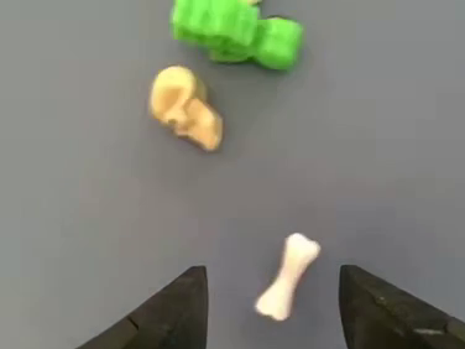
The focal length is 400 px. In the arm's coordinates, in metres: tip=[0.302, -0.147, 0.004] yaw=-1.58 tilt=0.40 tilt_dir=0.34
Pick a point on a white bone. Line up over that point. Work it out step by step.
White bone: at (286, 277)
Going straight down, the gripper lands at: (275, 285)
Offset right in the image ≈ 0.003 m
Offset up in the image ≈ 0.002 m
Image right, in the arm's axes = (cos(yaw), sin(yaw)) = (cos(-1.58), sin(-1.58)) = (-0.009, -1.000)
Image up, in the arm's axes = (-sin(yaw), cos(yaw)) = (1.000, -0.009)
Move = offset right × image right + offset up × image up = 0.003 × (-0.009, -1.000) + 0.002 × (1.000, -0.009) = (0.002, -0.003) m
Target = tip + move = (0.302, -0.147) + (0.002, -0.003) = (0.304, -0.150) m
Distance to move = √(0.002² + (-0.003)²) = 0.004 m
Lined up to begin with (within 0.02 m)? 0.004 < 0.02, so yes
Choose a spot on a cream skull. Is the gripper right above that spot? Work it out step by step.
Cream skull: at (184, 108)
Going straight down, the gripper lands at: (275, 285)
Offset right in the image ≈ -0.023 m
Offset up in the image ≈ 0.049 m
Image right, in the arm's axes = (cos(yaw), sin(yaw)) = (cos(-1.58), sin(-1.58)) = (-0.009, -1.000)
Image up, in the arm's axes = (-sin(yaw), cos(yaw)) = (1.000, -0.009)
Move = offset right × image right + offset up × image up = -0.023 × (-0.009, -1.000) + 0.049 × (1.000, -0.009) = (0.049, 0.023) m
Target = tip + move = (0.302, -0.147) + (0.049, 0.023) = (0.351, -0.124) m
Distance to move = √(0.049² + 0.023²) = 0.054 m
Lined up (within 0.02 m)? 0.054 ≥ 0.02, so no
